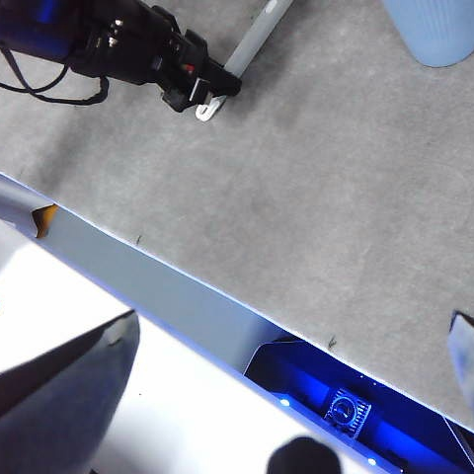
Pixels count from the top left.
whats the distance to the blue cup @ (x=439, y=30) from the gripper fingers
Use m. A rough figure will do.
Around 0.24 metres.
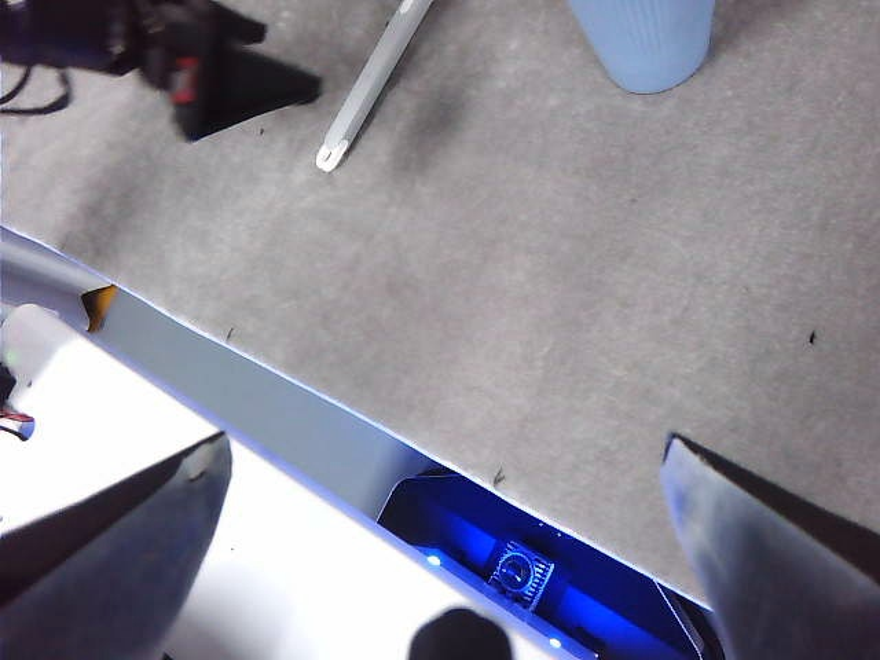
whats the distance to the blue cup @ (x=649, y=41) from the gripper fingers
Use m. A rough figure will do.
Around 0.24 metres.
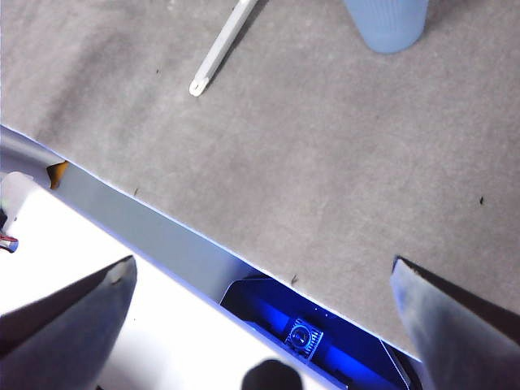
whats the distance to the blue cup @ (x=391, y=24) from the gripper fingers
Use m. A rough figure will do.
Around 0.25 metres.
